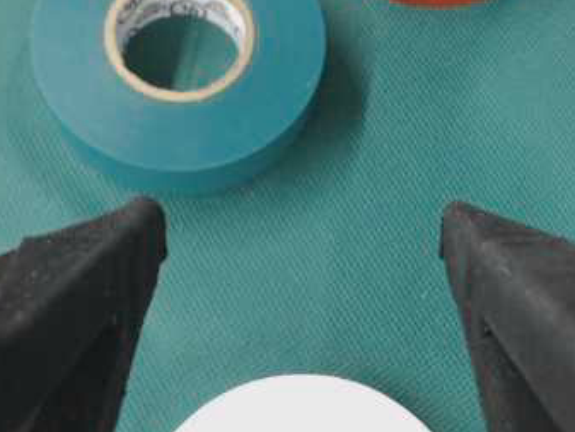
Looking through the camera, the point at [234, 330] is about 27 centimeters away.
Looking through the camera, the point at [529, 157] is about 28 centimeters away.
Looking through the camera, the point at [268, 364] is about 26 centimeters away.
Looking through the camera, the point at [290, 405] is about 24 centimeters away.
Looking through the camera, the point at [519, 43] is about 30 centimeters away.
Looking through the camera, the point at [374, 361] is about 26 centimeters away.
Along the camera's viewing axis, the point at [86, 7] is 27 centimeters out.
